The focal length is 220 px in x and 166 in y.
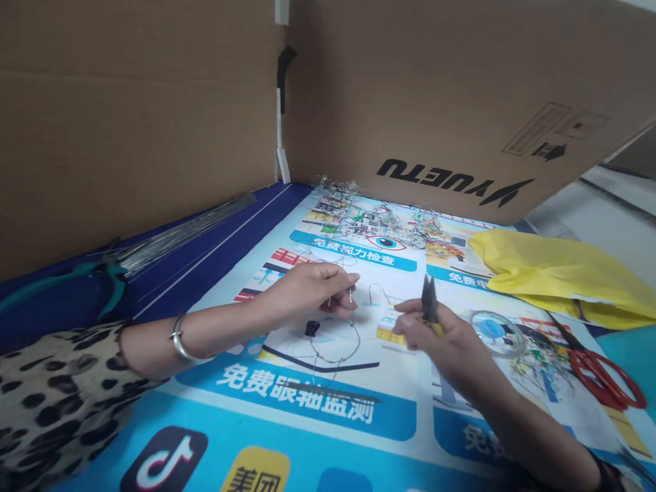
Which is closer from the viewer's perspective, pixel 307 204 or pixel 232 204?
pixel 232 204

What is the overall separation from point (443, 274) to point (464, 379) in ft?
0.847

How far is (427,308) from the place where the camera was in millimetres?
215

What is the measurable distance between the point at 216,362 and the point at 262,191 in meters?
0.436

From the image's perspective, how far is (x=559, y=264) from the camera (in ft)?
1.170

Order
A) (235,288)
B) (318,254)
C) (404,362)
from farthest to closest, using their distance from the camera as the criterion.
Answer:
1. (318,254)
2. (235,288)
3. (404,362)

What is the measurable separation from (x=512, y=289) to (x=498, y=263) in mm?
71

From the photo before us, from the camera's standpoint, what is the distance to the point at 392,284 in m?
0.353

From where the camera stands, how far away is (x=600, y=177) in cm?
54.2

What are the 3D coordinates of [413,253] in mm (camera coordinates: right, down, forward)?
(173, 19, 423)

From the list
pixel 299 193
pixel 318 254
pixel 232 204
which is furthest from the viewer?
pixel 299 193

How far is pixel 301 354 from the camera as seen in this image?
251 millimetres

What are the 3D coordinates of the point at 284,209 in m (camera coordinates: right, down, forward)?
(-0.094, -0.106, 0.480)

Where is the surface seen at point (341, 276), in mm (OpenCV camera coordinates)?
(15, 46, 244)

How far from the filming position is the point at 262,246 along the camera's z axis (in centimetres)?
38.1

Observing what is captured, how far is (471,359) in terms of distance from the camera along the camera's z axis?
0.175 m

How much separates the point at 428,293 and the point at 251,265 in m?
0.256

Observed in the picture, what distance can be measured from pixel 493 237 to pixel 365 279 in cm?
33.4

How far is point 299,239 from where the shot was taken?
0.407 metres

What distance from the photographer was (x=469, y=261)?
43.5 centimetres

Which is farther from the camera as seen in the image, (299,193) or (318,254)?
(299,193)

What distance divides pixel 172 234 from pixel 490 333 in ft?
1.716

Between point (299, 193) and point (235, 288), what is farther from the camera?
point (299, 193)
